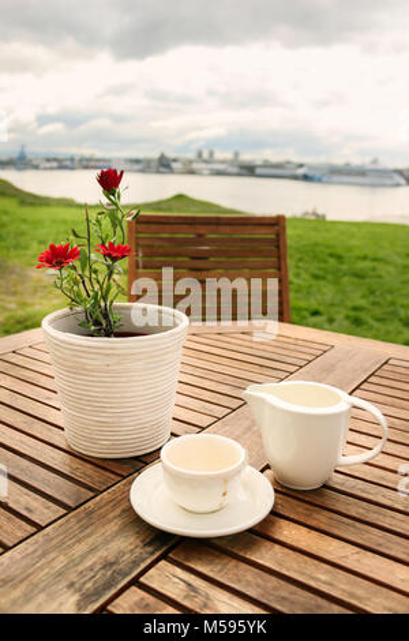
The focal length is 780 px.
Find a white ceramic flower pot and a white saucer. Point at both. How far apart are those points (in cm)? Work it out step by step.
White ceramic flower pot: at (116, 381), depth ≈ 74.5 cm
White saucer: at (201, 524), depth ≈ 63.8 cm
Offset in the image plane ≈ 13.6 cm
Depth offset = 74.5 - 63.8 = 10.7 cm
Straight-line distance = sqrt(offset in the image plane^2 + depth offset^2) = sqrt(13.6^2 + 10.7^2) = 17.3 cm
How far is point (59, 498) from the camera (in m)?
0.69
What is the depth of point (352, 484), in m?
0.73
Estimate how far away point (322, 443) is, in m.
0.68
